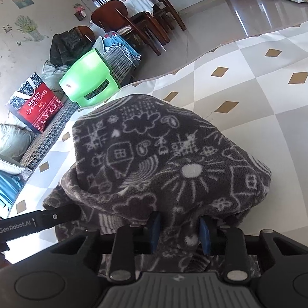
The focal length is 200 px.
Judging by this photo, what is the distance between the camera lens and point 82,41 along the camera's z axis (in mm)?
1699

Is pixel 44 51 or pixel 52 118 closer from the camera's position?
pixel 52 118

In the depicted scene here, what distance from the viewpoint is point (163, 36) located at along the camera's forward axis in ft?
6.923

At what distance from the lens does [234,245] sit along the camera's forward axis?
0.226ft

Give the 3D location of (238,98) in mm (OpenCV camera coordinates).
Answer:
(176, -122, 388)

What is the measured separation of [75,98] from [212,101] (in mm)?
777

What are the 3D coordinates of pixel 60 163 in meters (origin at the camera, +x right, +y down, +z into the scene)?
(-0.357, 0.032, 0.700)

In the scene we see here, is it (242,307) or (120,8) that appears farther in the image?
(120,8)

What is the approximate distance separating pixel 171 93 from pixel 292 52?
0.388 m

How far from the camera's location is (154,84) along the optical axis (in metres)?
0.747

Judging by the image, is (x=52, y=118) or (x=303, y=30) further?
(x=52, y=118)

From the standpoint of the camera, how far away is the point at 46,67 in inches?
62.59

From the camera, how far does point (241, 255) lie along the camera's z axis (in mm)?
61

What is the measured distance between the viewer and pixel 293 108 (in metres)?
0.256

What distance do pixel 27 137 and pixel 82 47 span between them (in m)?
1.075

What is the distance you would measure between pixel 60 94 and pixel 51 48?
821 mm

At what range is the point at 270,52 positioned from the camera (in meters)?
0.434
